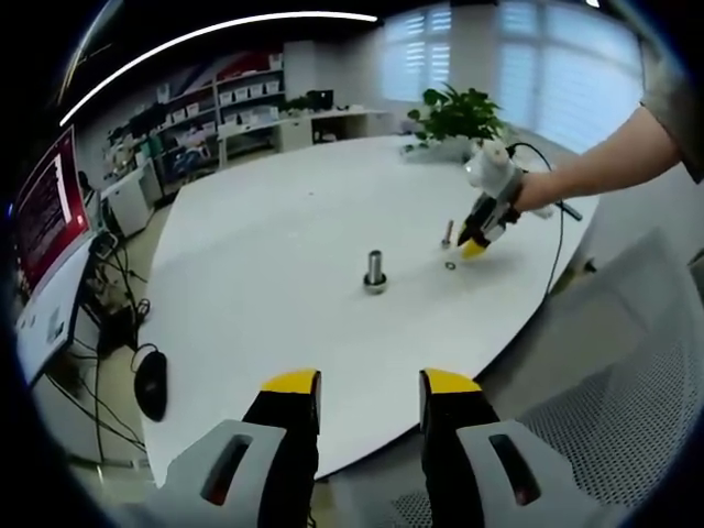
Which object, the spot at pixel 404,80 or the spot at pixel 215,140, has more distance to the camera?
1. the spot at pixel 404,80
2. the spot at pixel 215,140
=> 2
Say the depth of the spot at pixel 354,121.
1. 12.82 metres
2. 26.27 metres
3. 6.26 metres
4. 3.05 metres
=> 4
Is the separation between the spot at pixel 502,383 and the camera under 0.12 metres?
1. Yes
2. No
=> 2
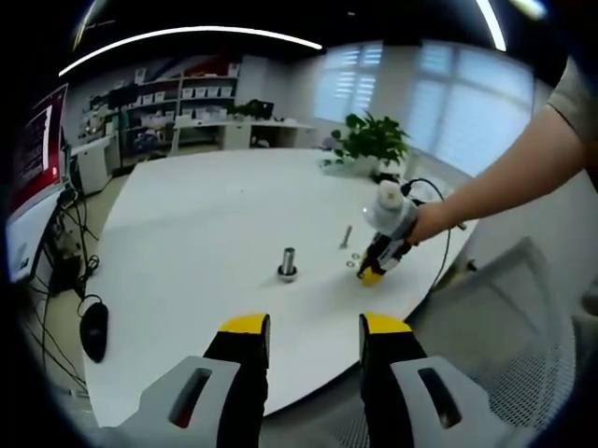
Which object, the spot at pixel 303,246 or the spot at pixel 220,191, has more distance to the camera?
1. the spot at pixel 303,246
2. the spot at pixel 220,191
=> 2
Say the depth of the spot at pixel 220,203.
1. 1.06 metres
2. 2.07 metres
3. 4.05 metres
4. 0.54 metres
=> 4
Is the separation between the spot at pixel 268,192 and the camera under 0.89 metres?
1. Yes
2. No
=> 1
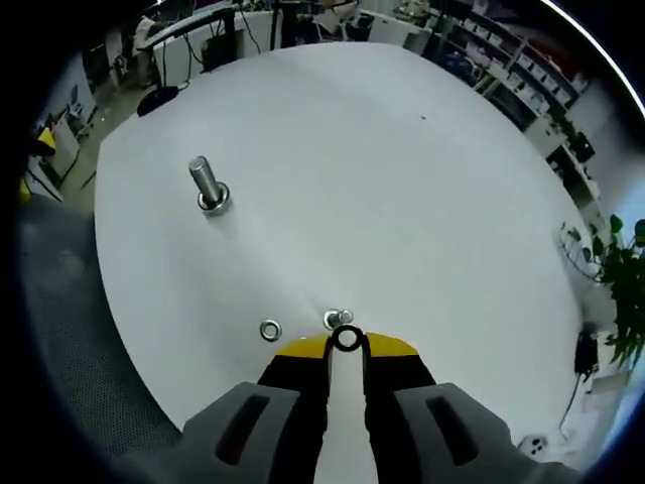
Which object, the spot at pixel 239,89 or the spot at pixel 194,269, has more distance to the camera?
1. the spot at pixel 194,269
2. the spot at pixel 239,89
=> 2
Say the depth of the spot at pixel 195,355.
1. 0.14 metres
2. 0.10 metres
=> 1
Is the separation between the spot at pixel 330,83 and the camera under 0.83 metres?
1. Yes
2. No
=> 1
